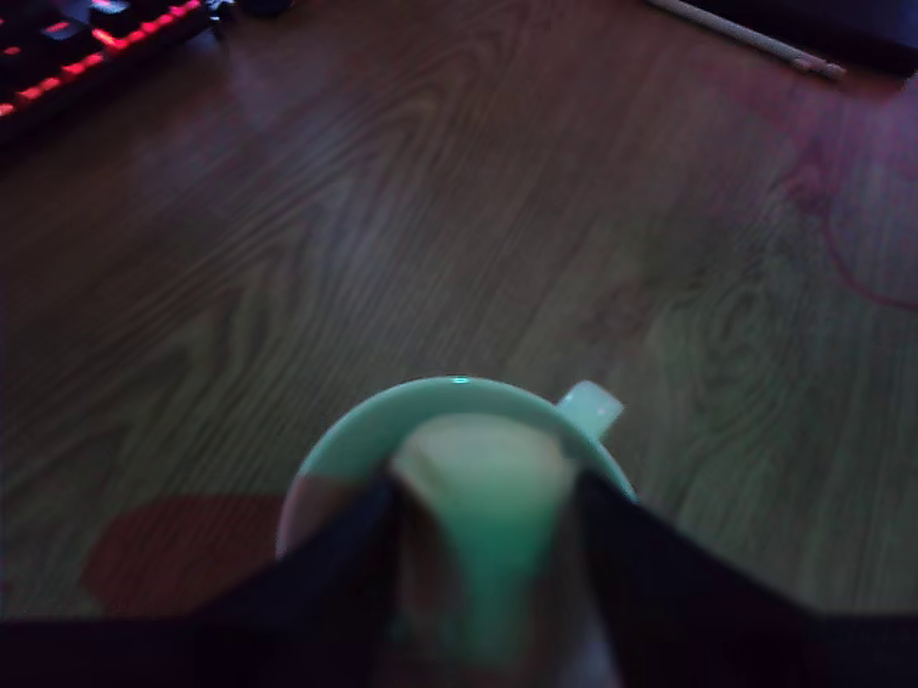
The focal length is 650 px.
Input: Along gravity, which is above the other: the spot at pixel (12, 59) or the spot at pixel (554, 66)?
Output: the spot at pixel (12, 59)
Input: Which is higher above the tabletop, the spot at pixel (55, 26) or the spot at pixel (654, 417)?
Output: the spot at pixel (55, 26)
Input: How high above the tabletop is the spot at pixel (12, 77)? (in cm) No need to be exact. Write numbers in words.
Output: three centimetres
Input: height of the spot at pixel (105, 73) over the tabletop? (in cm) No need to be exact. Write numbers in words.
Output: two centimetres
